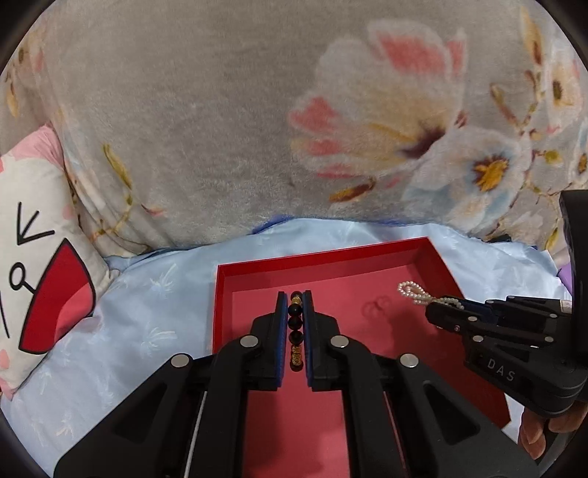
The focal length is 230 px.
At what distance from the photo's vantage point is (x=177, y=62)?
0.137 metres

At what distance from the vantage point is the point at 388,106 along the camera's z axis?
169 millimetres

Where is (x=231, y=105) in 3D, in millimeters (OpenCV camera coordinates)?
(-58, -123, 177)

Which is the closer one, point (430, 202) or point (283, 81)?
point (283, 81)

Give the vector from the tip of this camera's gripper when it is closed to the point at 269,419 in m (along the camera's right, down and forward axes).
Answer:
(-0.021, 0.123, 0.019)

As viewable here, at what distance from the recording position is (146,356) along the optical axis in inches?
7.18

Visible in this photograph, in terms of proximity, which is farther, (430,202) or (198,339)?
(430,202)

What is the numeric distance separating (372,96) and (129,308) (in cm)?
35.8

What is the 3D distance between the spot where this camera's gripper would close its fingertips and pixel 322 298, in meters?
0.118

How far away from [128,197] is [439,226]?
43.3cm

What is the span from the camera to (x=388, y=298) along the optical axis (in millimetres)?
237

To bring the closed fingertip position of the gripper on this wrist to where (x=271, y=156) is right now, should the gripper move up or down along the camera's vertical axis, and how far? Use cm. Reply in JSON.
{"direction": "up", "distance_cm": 12.0}

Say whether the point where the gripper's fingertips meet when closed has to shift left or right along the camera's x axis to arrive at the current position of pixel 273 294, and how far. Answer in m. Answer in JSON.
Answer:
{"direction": "left", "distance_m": 0.023}

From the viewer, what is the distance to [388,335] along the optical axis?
206 millimetres

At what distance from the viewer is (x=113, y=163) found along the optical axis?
205 millimetres

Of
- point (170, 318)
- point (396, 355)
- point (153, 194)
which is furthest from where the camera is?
point (153, 194)

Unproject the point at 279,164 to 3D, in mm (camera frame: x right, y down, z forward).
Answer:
(-15, -78, 230)

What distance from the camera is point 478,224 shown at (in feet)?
0.907

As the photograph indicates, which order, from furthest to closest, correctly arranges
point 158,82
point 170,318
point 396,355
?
point 170,318
point 396,355
point 158,82

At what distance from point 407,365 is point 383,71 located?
207 millimetres

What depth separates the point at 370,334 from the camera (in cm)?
20.8

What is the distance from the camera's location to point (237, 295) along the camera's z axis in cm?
24.3

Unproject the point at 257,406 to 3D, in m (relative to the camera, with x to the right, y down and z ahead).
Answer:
(-0.033, 0.149, 0.158)

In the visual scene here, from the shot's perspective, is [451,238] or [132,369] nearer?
[132,369]

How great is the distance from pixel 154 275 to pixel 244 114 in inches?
9.13

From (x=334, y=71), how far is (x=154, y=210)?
0.269 m

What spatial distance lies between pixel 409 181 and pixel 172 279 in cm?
31.9
